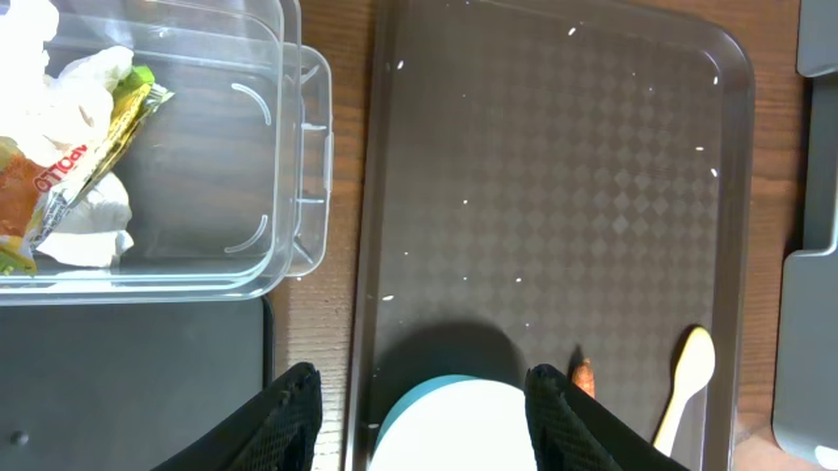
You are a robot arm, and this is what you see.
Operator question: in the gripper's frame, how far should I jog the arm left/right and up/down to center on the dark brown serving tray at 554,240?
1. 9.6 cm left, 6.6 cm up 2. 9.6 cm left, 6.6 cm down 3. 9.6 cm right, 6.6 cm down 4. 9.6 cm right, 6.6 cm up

3. 9.6 cm right, 6.6 cm down

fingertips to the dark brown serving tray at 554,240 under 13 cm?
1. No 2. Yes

1. No

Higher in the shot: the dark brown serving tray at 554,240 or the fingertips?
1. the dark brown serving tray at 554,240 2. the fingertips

1. the dark brown serving tray at 554,240

